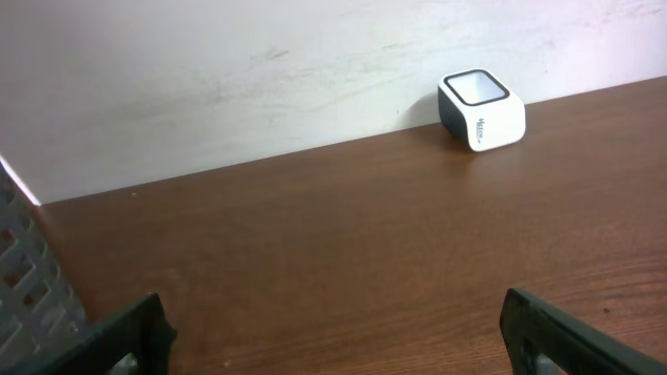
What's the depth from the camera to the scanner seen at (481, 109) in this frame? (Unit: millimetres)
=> The camera is 479 mm from the scanner seen at (481, 109).
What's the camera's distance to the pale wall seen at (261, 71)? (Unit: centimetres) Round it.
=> I'd estimate 57 cm.
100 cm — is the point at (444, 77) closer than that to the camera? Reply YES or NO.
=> YES
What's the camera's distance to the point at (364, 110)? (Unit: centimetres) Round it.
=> Looks like 61 cm.
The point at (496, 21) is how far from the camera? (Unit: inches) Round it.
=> Looks like 21 in.
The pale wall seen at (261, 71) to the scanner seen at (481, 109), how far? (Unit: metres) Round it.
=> Best guess: 0.35 m.
